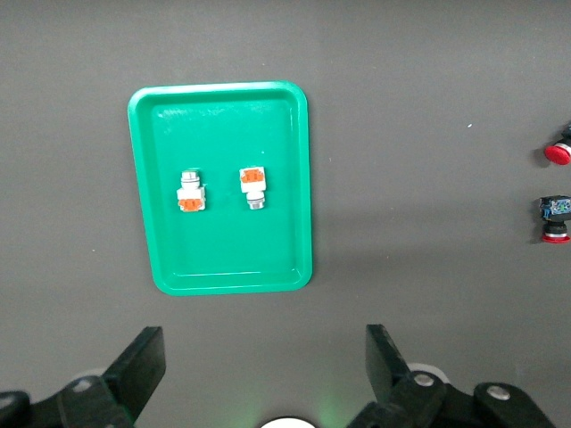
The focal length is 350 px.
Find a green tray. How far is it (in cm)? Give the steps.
Location: (215, 129)
Edges: (216, 84), (225, 292)
Size in the image = √((225 − 216)² + (292 − 84)²) = 208 px
Actual size ≈ 33.0 cm
Distance = focal length × actual size ÷ size in the image = 350 × 33.0 ÷ 208 = 55.5 cm
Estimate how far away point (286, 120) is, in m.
0.535
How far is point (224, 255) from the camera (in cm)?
59.0
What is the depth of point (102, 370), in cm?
64.4
